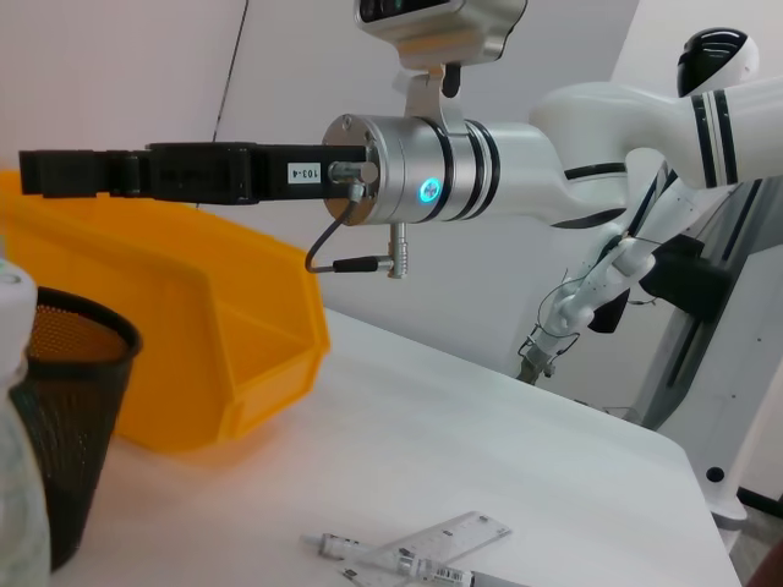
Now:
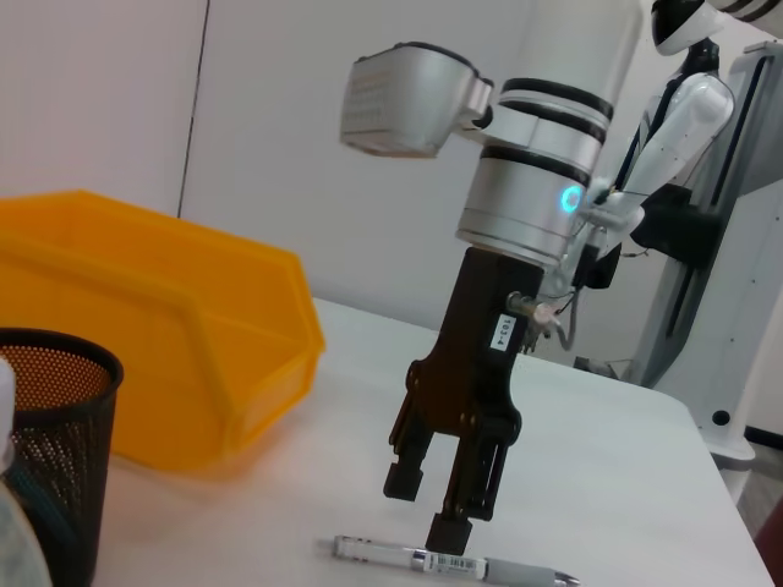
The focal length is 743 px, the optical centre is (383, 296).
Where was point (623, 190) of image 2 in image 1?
[636, 236]
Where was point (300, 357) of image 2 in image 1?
[304, 355]
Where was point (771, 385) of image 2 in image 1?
[768, 448]
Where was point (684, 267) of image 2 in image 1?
[691, 319]
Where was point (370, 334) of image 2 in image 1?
[373, 346]
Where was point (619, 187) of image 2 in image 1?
[632, 233]
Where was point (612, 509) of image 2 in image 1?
[603, 539]
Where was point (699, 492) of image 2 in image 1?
[691, 532]
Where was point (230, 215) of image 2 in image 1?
[246, 218]
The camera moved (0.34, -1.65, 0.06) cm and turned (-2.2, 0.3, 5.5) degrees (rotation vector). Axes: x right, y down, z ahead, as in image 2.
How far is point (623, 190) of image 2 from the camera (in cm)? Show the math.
Same point in image 1: (636, 236)
Lens distortion: small
With the camera's turn undone = (636, 236) rotated by (2.2, -0.3, -5.5) degrees = (624, 183)
Shift in y = 183 - 190 = -7 px, too small to triangulate
Depth by eye ~ 189.5 cm
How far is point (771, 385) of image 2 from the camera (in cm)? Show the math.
Same point in image 1: (768, 448)
Lens distortion: small
With the camera's turn undone = (768, 448) rotated by (2.2, -0.3, -5.5) degrees = (772, 381)
Shift in y = 381 - 385 = -4 px, too small to triangulate
Depth by eye ~ 267.8 cm
